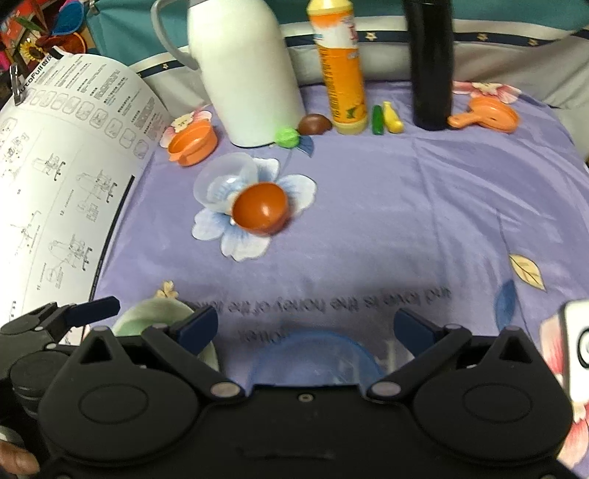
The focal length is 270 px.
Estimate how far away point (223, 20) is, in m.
0.25
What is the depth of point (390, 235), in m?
0.28
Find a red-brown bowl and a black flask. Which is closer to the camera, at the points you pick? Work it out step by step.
Red-brown bowl: at (261, 208), depth ≈ 32.1 cm
Black flask: at (431, 63), depth ≈ 27.1 cm
Depths: 27.1 < 32.1
Answer: black flask
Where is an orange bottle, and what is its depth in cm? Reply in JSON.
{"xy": [341, 63], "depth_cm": 28.6}
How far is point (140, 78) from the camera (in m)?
0.46
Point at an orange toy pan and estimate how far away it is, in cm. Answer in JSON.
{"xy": [490, 116], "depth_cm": 34.1}
